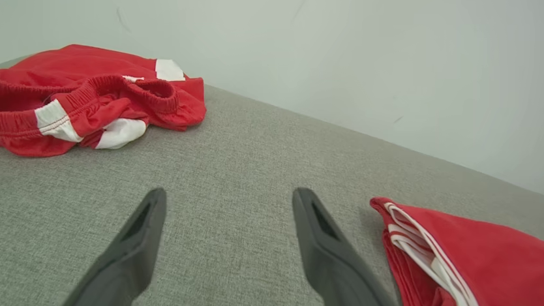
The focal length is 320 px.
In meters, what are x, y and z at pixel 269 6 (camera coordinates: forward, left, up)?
(0.555, 0.006, 0.248)

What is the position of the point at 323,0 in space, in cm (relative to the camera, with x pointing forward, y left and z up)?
(55.5, -8.3, 25.3)

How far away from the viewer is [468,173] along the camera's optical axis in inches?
19.08

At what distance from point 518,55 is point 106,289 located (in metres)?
0.74

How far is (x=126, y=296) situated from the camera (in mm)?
70

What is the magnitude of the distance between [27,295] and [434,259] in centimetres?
23.9

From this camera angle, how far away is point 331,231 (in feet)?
0.28

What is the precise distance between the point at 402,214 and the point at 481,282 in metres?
0.06

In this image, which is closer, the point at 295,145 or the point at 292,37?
the point at 295,145

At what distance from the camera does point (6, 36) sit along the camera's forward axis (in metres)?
0.55

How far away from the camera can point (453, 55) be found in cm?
60.4

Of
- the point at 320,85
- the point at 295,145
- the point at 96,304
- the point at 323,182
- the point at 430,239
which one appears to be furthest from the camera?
the point at 320,85

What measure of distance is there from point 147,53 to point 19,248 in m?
0.50

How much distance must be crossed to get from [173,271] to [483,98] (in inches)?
26.13

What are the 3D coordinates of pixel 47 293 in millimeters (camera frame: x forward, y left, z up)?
(142, 113, -71)

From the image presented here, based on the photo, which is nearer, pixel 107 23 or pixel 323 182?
pixel 323 182

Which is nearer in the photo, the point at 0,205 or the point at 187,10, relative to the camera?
the point at 0,205

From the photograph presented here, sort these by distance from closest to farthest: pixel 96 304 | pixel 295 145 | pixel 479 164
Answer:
pixel 96 304 < pixel 295 145 < pixel 479 164

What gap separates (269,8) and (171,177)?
42.3 centimetres

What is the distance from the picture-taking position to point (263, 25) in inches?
22.30

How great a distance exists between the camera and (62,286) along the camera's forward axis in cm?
14.7

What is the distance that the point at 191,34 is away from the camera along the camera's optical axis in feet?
1.86

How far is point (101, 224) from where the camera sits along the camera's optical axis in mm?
181
